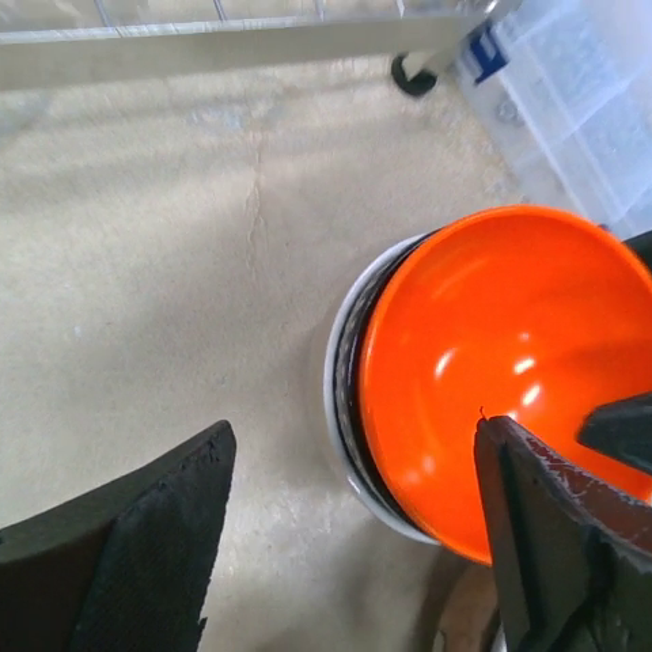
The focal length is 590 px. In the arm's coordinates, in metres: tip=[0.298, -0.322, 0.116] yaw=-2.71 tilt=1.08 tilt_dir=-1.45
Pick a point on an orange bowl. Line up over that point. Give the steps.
Orange bowl: pixel (520, 329)
Where the gripper would land: (250, 429)
Error right in the picture ≈ 0.074 m
Error up in the picture ≈ 0.036 m
Picture right, in the arm's axes = (cos(yaw), sin(yaw)) = (cos(-2.71), sin(-2.71)) = (-0.908, -0.418)
Picture up, in the arm's axes = (-sin(yaw), cos(yaw)) = (0.418, -0.908)
Move = error right · picture right + error up · picture up = 0.074 · (-0.908, -0.418) + 0.036 · (0.418, -0.908) = (-0.052, -0.064) m
New position = tip + move = (0.298, -0.322) + (-0.052, -0.064) = (0.246, -0.386) m
Distance to move = √((-0.052)² + (-0.064)²) = 0.082 m
Lined up before the move (within 0.02 m)? 0.082 ≥ 0.02, so no
